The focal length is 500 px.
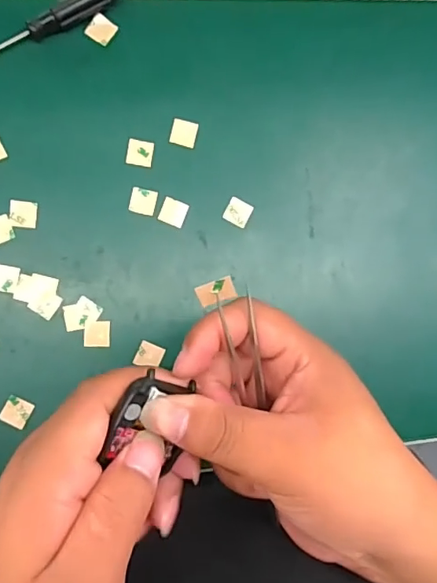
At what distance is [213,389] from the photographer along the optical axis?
9.00 inches

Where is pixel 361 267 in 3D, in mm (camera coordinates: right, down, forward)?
(94, -16, 331)

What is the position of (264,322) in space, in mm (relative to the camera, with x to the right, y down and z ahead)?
(20, 14, 222)

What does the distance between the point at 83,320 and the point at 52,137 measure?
0.11 meters

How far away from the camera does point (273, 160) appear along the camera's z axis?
1.072ft

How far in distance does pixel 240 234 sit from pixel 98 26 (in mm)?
155

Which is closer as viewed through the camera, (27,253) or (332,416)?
(332,416)

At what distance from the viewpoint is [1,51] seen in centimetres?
30.0

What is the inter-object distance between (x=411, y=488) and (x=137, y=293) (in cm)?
18.2

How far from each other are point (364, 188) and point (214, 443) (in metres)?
0.22

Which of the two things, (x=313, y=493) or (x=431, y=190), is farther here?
(x=431, y=190)

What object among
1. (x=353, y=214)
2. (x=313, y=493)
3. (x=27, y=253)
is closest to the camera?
(x=313, y=493)

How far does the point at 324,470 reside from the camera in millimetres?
199

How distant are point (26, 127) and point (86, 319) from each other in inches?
4.79

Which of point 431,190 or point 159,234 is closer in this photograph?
point 159,234

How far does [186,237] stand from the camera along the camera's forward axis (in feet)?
1.03

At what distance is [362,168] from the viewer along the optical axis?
1.129 feet

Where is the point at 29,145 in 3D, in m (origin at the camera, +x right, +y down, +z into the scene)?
(-0.114, -0.088, 0.302)

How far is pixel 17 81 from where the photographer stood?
0.30m

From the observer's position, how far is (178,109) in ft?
1.04

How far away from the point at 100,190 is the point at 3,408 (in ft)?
0.47

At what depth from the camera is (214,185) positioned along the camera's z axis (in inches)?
12.51

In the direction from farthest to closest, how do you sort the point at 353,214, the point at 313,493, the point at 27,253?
the point at 353,214, the point at 27,253, the point at 313,493
